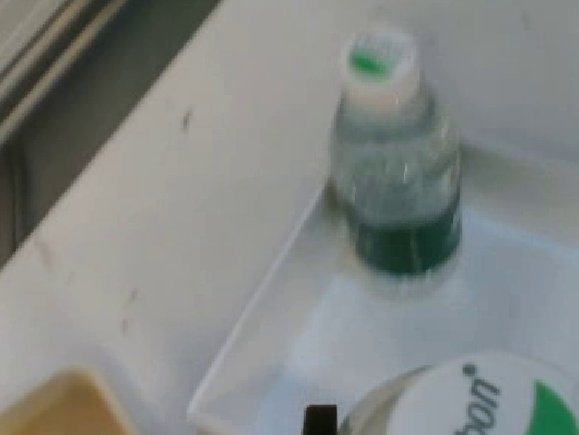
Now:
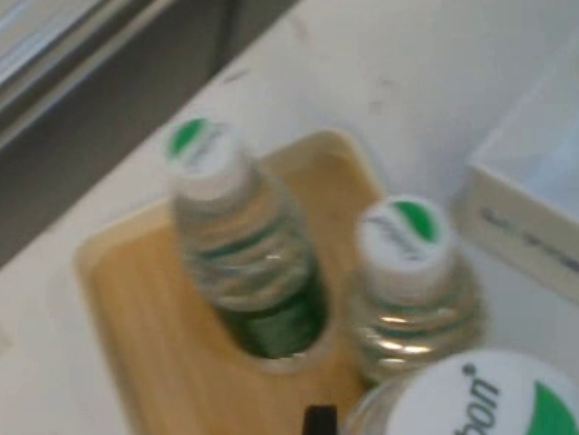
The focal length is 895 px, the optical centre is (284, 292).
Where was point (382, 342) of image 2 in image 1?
out of view
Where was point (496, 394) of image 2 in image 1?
moved
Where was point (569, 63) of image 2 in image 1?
[277, 282]
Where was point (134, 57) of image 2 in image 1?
out of view
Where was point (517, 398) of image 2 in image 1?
moved
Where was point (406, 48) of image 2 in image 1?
[149, 256]
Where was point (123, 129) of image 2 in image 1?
out of view
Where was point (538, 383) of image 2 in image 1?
moved
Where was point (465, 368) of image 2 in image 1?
moved
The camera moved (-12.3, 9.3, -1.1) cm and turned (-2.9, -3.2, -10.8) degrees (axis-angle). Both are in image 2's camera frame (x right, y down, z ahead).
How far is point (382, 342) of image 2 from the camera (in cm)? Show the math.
In image 1: out of view, so can't triangulate
Depth ≈ 35.7 cm
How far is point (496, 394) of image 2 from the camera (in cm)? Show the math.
In image 1: it moved, so can't triangulate
Depth ≈ 15.5 cm
